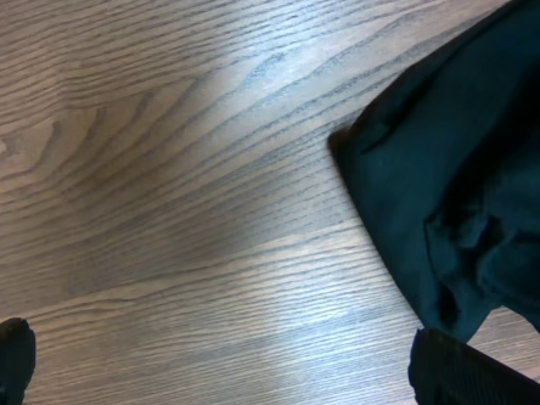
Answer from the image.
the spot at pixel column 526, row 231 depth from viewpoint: 29.3 cm
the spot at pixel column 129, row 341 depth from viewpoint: 28.7 cm
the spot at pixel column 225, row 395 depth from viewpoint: 31.1 cm
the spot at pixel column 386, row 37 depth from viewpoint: 24.7 cm
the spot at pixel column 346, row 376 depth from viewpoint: 31.7 cm
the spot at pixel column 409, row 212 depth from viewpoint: 28.0 cm
